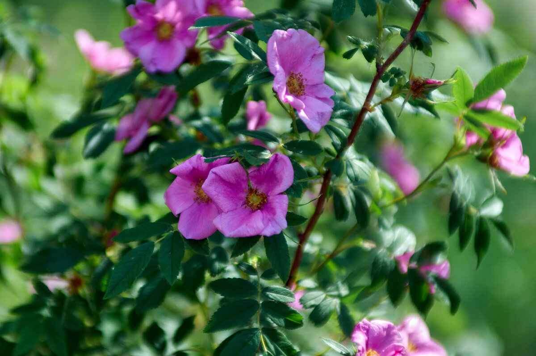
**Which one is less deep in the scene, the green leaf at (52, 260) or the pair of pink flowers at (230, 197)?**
pair of pink flowers

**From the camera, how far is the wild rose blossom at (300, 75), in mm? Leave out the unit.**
409

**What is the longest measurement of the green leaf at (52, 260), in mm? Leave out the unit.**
41

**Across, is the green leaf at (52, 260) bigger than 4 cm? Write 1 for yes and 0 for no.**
0

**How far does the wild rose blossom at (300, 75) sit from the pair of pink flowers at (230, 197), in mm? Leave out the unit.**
84

